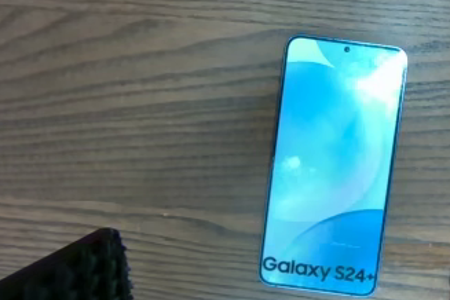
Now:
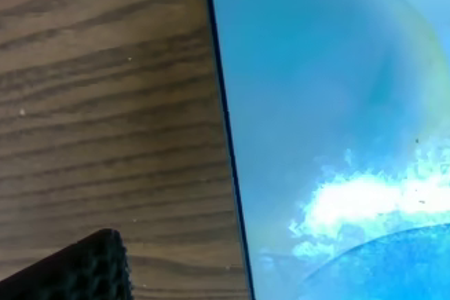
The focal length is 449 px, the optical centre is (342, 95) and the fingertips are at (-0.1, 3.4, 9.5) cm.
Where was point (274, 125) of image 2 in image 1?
[298, 144]
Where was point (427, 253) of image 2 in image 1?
[362, 228]
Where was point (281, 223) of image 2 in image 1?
[289, 200]
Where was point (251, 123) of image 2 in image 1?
[287, 144]
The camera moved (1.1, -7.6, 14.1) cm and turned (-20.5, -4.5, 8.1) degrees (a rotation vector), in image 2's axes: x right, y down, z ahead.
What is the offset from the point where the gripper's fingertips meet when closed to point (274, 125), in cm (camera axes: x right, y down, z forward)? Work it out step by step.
Match in image 1: (298, 144)
Lens distortion: small
With the camera's turn undone = (298, 144) rotated by (20.5, 4.5, -8.1) degrees = (329, -15)
Disparity in y = -15 − 125 = -140 px
Pixels from centre = -15 − 95 = -110 px
Depth = (focal length × move down − pixels from centre × move ahead) / disparity = (449 × (-7.6) − (-110) × 14.1) / (-140) = (-3412.4 − (-1551)) / (-140) = -1861.4 / (-140) = 13.3 cm
Right of the camera = (x − centre x) × depth / focal length = (274 − 342) × 13.3 / 449 = -2.0 cm
Down from the camera = (y − centre y) × depth / focal length = (125 − 95) × 13.3 / 449 = 0.9 cm
Offset = (right, down, depth) − fingertips = (-2.0, 0.9, 13.3) − (-0.1, 3.4, 9.5) = (-1.9, -2.5, 3.8) cm
Would closing now pinch that exact spot? no
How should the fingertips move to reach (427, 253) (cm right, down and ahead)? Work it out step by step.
Match in image 1: (362, 228)
Lens distortion: small
With the camera's turn undone = (362, 228) rotated by (20.5, 4.5, -8.1) degrees = (403, 58)
Disparity in y = 58 − 253 = -195 px
Pixels from centre = 58 − 95 = -37 px
Depth = (focal length × move down − pixels from centre × move ahead) / disparity = (449 × (-7.6) − (-37) × 14.1) / (-195) = (-3412.4 − (-521.7)) / (-195) = -2890.7 / (-195) = 14.8 cm
Right of the camera = (x − centre x) × depth / focal length = (427 − 342) × 14.8 / 449 = 2.8 cm
Down from the camera = (y − centre y) × depth / focal length = (253 − 95) × 14.8 / 449 = 5.2 cm
Offset = (right, down, depth) − fingertips = (2.8, 5.2, 14.8) − (-0.1, 3.4, 9.5) = (2.9, 1.8, 5.3) cm
Would closing now pinch that exact spot? no
